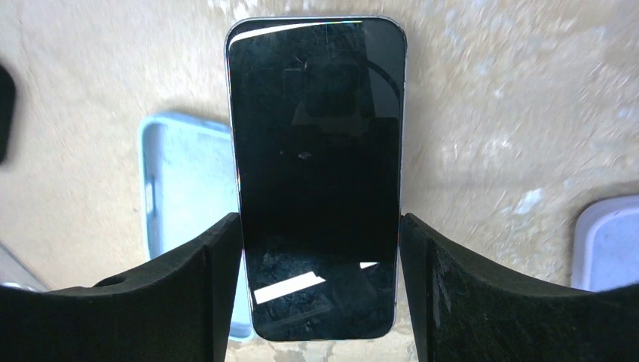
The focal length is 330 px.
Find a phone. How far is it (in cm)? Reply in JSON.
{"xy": [316, 69], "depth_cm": 12.7}
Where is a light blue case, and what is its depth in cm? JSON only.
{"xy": [184, 147], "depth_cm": 17.4}
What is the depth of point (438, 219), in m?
0.17
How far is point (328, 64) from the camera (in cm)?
12.7
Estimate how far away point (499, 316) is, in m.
0.06
